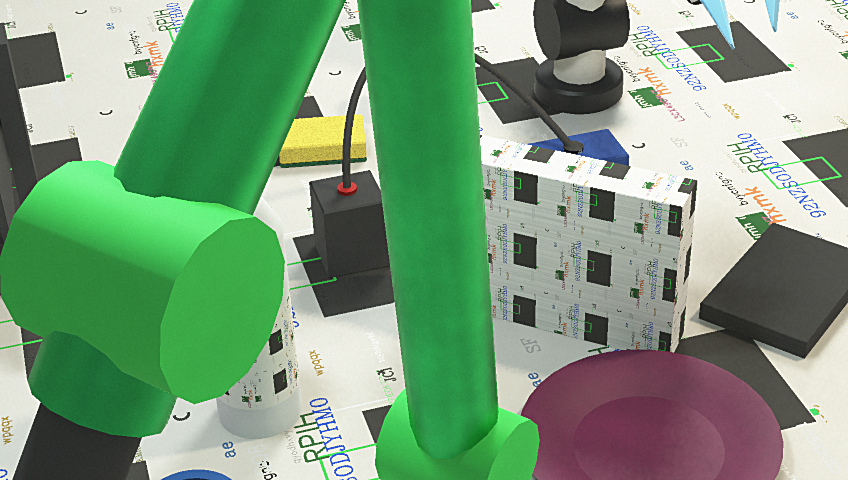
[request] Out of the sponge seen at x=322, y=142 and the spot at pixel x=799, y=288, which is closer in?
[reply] The spot at pixel x=799, y=288
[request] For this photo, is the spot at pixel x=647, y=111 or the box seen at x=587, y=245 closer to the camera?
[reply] The box seen at x=587, y=245
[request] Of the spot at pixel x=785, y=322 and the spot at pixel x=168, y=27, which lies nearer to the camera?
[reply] The spot at pixel x=785, y=322
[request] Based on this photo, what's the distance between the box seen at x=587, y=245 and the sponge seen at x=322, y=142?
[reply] 0.50m
